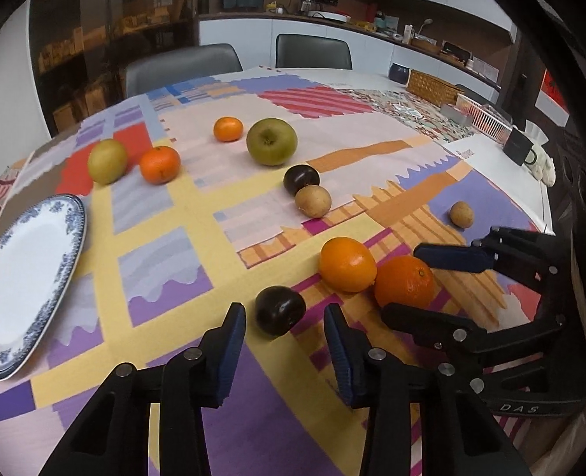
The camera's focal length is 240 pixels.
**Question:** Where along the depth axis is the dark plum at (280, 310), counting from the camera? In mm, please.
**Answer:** Roughly 116 mm

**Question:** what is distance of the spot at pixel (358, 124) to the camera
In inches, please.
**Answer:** Roughly 13.4 in

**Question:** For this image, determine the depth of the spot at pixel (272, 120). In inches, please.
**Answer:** Roughly 8.2 in

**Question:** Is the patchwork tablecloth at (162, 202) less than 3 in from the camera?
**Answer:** No

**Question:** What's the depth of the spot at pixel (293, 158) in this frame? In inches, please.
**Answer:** Roughly 9.7 in

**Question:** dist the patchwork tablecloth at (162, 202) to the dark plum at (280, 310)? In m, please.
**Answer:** Roughly 0.148 m

